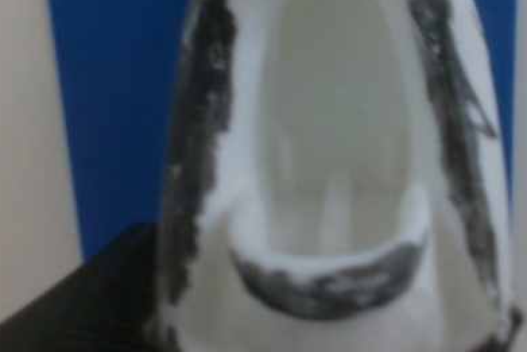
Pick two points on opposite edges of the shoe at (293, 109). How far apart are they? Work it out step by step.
True span ≈ 7.1 cm
Edges: (174, 109), (496, 109)
Span in the image = 496 − 174 = 322 px
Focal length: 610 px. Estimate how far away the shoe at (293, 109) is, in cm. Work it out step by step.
Depth = focal length × true span ÷ span in the image = 610 × 7.1 ÷ 322 = 13.5 cm
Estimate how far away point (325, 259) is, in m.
0.109
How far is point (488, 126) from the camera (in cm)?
13.8
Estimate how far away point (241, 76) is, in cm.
13.1
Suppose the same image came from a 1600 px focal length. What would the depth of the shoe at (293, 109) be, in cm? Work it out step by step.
Depth = focal length × true span ÷ span in the image = 1600 × 7.1 ÷ 322 = 35.3 cm
